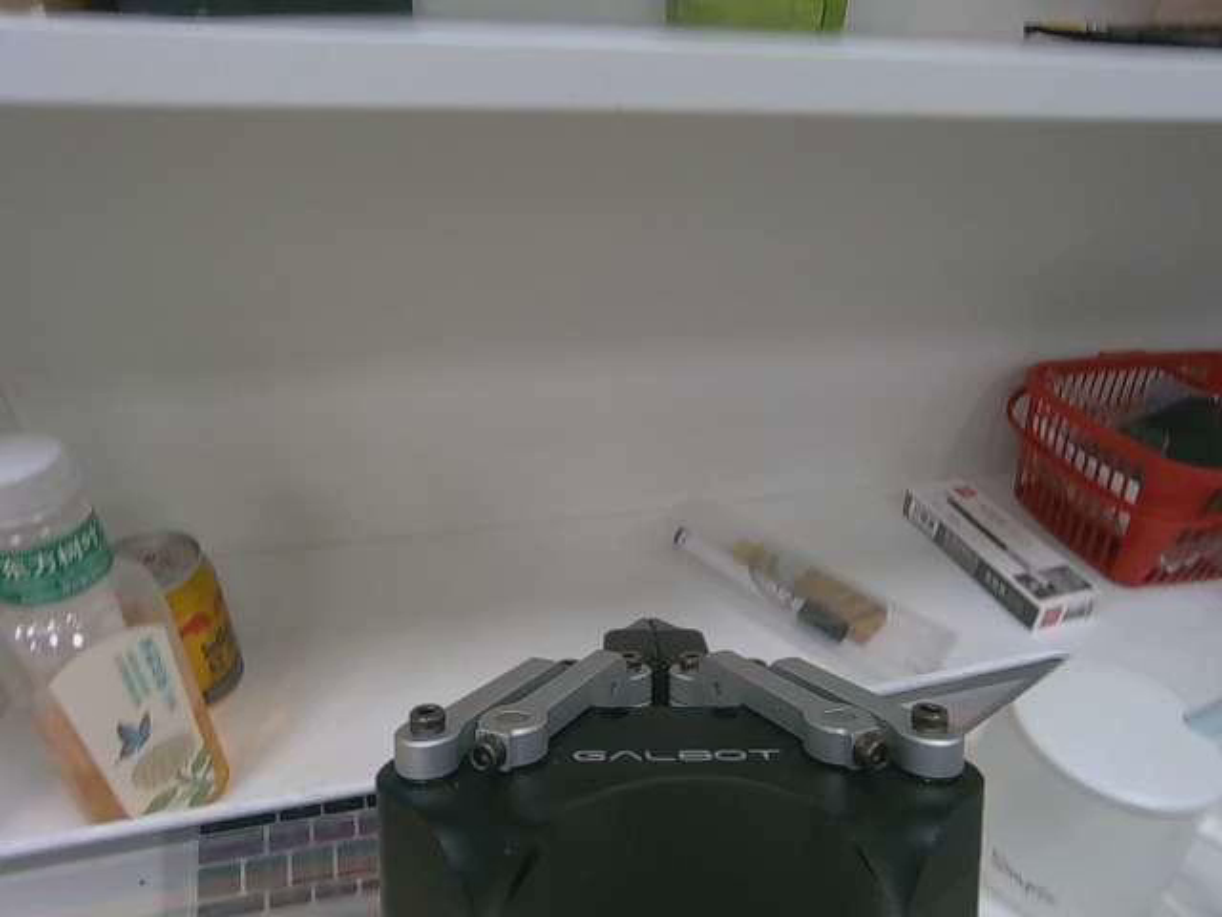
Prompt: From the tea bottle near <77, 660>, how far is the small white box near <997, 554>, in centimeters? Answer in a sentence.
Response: Measured in 3D, the distance from the tea bottle near <77, 660> to the small white box near <997, 554> is 55.1 cm.

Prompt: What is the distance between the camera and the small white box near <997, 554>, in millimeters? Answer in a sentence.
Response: From where the picture was taken, the small white box near <997, 554> is about 544 mm away.

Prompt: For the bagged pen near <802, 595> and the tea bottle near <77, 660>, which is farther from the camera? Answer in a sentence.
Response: Between the bagged pen near <802, 595> and the tea bottle near <77, 660>, the one lying at greater depth is the bagged pen.

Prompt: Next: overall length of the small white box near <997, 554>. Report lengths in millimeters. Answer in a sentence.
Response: The longest measurement of the small white box near <997, 554> is around 146 mm.

